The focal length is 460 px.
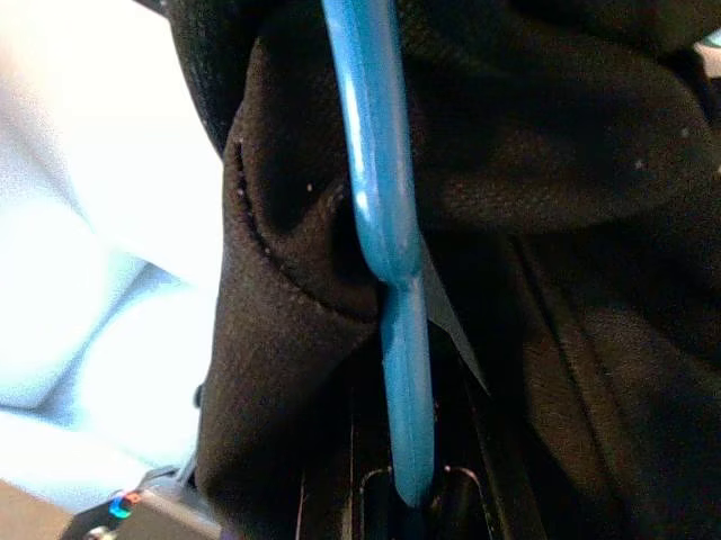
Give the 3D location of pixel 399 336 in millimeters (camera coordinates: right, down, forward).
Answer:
(5, 10, 62)

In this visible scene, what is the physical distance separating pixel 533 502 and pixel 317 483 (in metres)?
0.029

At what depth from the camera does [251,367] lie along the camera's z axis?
0.225ft

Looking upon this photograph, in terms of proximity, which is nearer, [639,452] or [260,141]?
[260,141]

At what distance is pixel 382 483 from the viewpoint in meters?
0.064

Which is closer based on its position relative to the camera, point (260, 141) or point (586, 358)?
point (260, 141)

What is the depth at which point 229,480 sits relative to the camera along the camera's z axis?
7.2cm

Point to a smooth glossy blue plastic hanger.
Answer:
(390, 258)

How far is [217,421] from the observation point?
74 mm

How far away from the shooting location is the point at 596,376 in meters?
0.090

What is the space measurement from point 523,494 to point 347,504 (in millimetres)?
23

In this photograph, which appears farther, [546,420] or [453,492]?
[546,420]

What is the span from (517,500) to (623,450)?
37 millimetres

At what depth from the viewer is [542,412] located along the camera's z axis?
9.1cm

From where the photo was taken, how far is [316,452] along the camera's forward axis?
0.214ft

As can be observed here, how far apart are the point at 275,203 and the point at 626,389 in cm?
7.6

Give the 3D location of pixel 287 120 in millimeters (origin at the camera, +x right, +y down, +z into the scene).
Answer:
(-10, -19, 61)

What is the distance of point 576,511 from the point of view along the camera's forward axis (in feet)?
0.255
